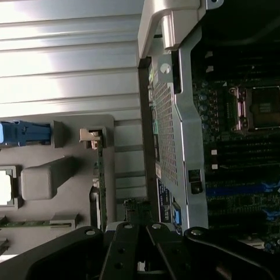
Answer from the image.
the gpu at (100, 181) camera distance (centimeters) = 26.6
the point at (260, 179) depth value (centimeters) = 34.7
lens-to-point at (145, 46) distance (centimeters) = 25.7
real distance the point at (198, 76) to the gpu at (100, 181) (centimeters) = 20.2
the point at (110, 132) camera depth (centimeters) = 34.2
the point at (25, 29) camera distance (centimeters) = 33.6
depth of the point at (198, 76) (centimeters) = 33.5
distance between the point at (110, 132) and the point at (25, 29) (centimeters) = 20.2
